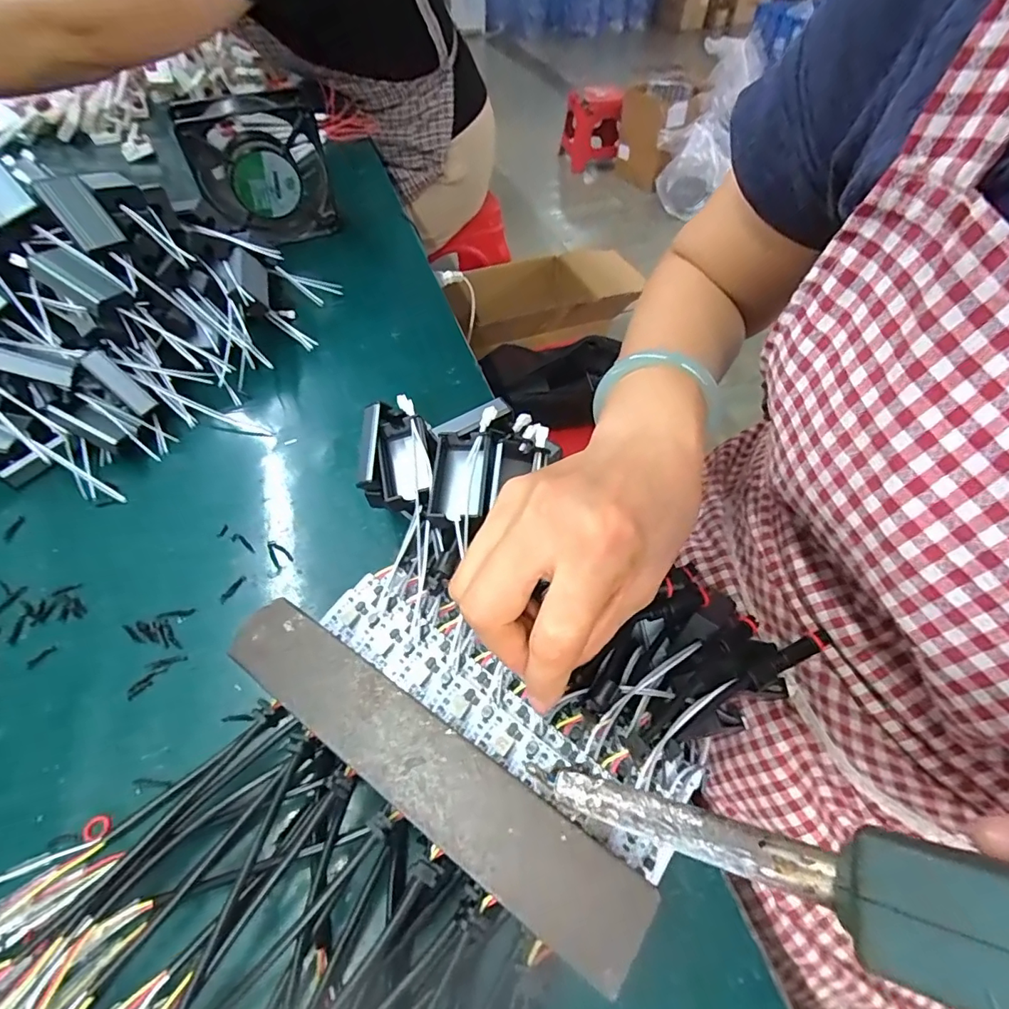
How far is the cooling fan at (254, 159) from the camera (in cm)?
49.2
